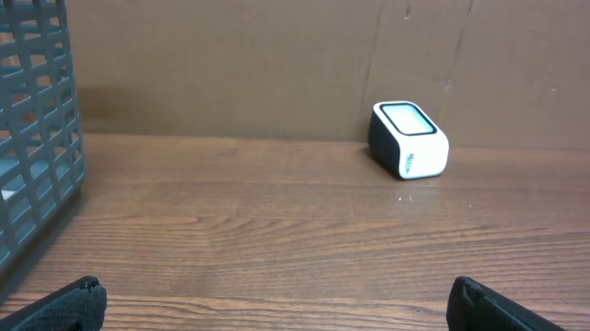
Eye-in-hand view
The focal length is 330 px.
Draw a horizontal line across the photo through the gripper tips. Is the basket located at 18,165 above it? Yes.
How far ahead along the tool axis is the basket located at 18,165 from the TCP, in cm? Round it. Around 19 cm.
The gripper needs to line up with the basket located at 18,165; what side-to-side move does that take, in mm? Left: 224 mm.
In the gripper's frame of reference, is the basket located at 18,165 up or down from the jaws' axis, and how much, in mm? Down: 41 mm.
